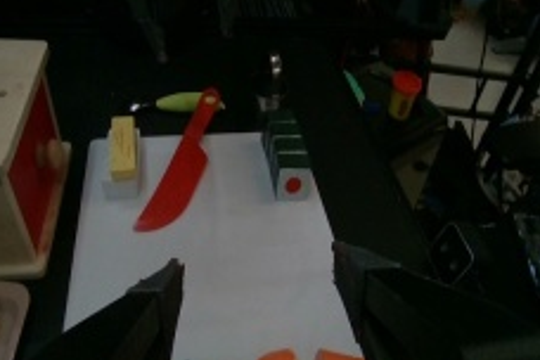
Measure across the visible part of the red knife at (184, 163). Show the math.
True span ≈ 3.4 cm
Endpoints: (174, 158), (201, 172)
Span in the image = sqrt((201 - 174)^2 + (172 - 158)^2) = 30 px
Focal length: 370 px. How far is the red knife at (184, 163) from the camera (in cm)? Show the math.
Depth = focal length * true span / span in the image = 370 * 3.4 / 30 = 41.9 cm
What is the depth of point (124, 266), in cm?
36.0
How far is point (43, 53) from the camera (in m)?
0.357
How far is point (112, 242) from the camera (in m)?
0.374
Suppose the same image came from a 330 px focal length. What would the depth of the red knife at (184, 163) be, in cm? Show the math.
Depth = focal length * true span / span in the image = 330 * 3.4 / 30 = 37.4 cm
